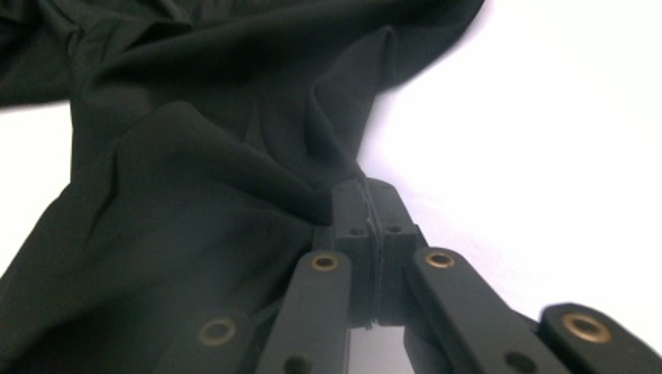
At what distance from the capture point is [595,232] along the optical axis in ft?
0.459

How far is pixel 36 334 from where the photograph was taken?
0.111 metres

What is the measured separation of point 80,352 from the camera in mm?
112

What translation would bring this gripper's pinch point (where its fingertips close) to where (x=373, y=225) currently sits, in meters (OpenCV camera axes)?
(0.002, 0.003, -0.027)

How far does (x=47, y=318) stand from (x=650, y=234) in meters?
0.228

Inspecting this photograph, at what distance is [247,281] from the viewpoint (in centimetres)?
11.9

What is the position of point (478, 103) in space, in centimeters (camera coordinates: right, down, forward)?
(8.1, -4.5, 18.5)

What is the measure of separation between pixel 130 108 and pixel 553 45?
246 millimetres

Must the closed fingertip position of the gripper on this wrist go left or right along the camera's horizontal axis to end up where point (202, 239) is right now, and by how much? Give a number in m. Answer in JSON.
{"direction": "left", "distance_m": 0.057}

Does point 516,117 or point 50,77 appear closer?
point 516,117

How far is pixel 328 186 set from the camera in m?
0.143

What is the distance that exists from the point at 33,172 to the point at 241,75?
128 millimetres

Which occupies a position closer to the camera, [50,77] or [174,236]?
[174,236]

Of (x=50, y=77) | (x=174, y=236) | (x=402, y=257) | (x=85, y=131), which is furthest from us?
(x=50, y=77)

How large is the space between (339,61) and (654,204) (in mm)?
160

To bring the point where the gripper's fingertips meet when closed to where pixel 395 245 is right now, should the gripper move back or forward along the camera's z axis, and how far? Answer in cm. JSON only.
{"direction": "back", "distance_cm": 3.5}

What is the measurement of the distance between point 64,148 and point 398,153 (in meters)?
0.191

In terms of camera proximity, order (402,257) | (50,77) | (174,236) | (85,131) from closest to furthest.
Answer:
1. (402,257)
2. (174,236)
3. (85,131)
4. (50,77)

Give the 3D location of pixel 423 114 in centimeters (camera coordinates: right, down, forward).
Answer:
(5.1, -3.9, 18.4)

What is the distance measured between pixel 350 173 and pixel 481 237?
6.2 centimetres

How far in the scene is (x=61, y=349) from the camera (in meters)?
0.112

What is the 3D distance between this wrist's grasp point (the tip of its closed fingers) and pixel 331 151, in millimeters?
52

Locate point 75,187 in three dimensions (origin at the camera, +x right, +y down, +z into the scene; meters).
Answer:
(-0.121, 0.001, 0.160)

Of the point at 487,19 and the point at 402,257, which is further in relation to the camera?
the point at 487,19

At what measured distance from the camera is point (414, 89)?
19.5 cm

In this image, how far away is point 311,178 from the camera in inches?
5.91

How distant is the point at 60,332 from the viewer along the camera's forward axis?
11.3cm
